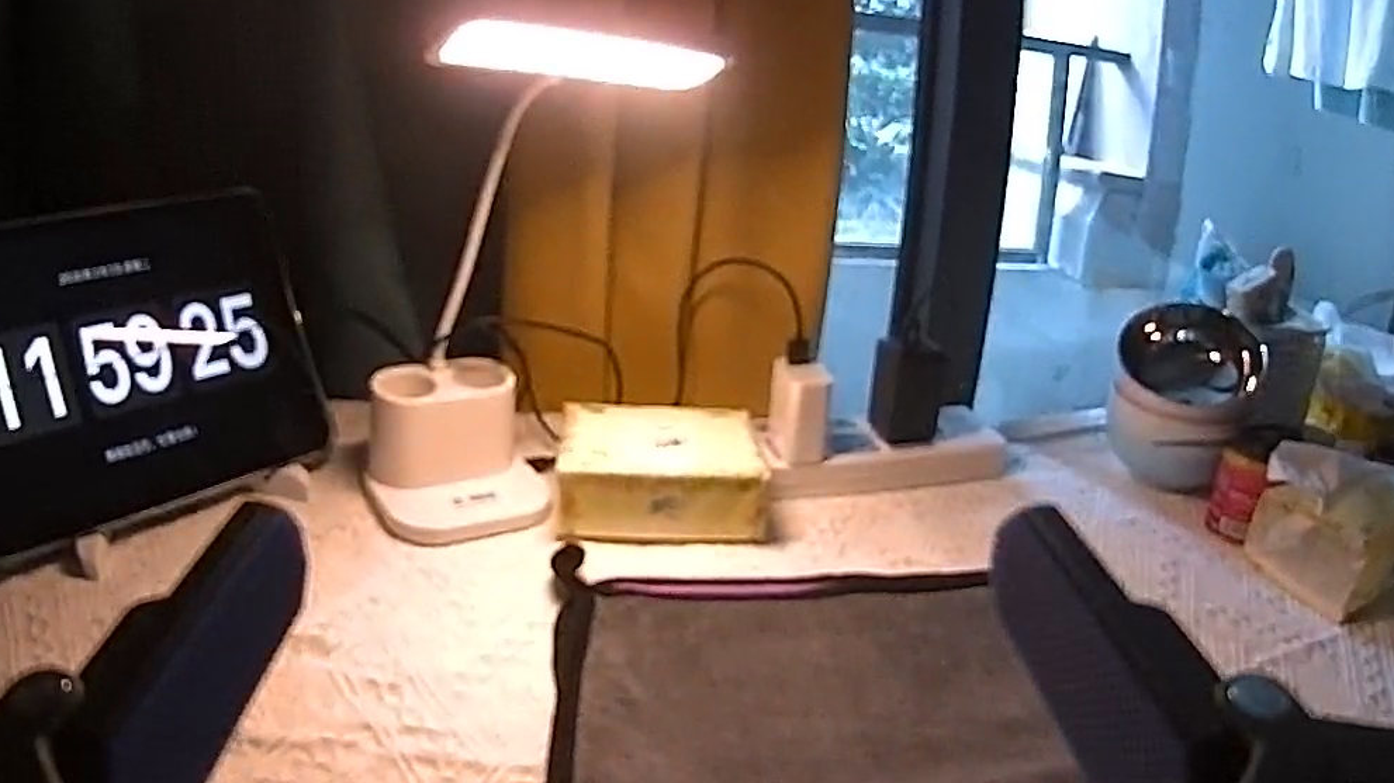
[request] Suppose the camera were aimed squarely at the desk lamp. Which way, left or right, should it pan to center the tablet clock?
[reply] left
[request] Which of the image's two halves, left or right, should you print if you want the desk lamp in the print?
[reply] left
